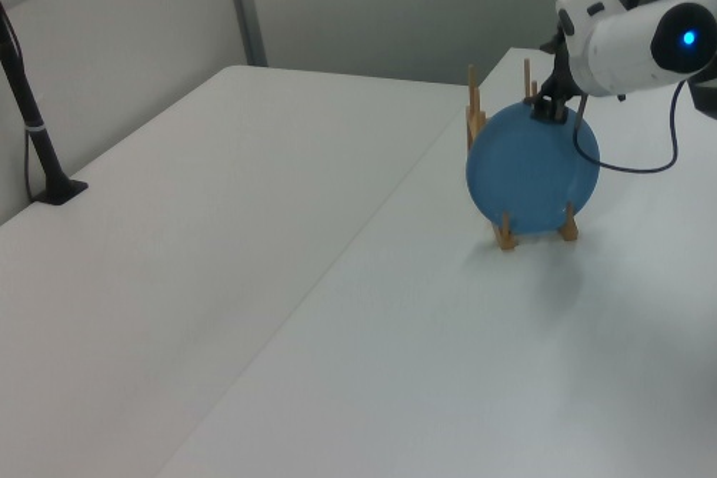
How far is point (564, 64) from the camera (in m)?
1.054
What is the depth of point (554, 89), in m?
1.115
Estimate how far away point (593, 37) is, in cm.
98.3
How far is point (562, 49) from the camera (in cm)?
106.6
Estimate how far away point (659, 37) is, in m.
0.875
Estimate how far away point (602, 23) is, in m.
0.985
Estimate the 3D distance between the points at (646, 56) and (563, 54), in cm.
18.3
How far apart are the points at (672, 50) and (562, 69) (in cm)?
20.5
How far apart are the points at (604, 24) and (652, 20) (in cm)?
10.2
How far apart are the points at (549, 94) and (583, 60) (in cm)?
14.6
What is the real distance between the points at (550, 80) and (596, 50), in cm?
14.8
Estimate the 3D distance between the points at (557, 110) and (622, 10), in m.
0.154
